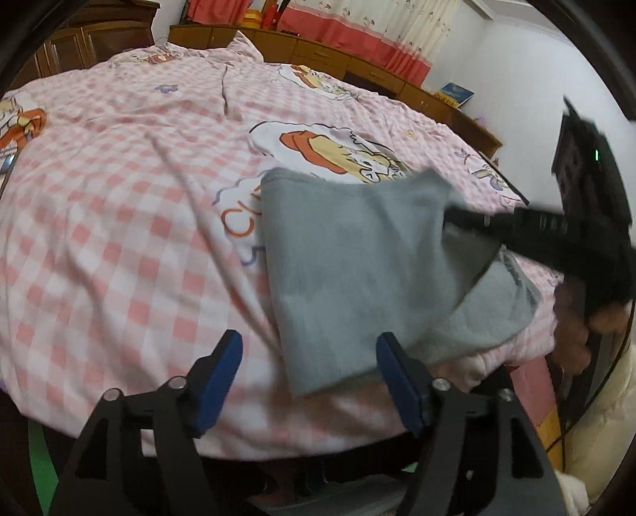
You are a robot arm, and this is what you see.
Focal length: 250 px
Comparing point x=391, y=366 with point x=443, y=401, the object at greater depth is point x=391, y=366.
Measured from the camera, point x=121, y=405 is 5.7cm away.
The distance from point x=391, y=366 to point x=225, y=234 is 15.0cm.
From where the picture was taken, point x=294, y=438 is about 15.3cm away.
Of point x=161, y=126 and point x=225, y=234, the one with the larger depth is point x=161, y=126.
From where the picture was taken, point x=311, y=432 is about 16.2cm away.
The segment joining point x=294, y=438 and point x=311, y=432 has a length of 1.6cm.
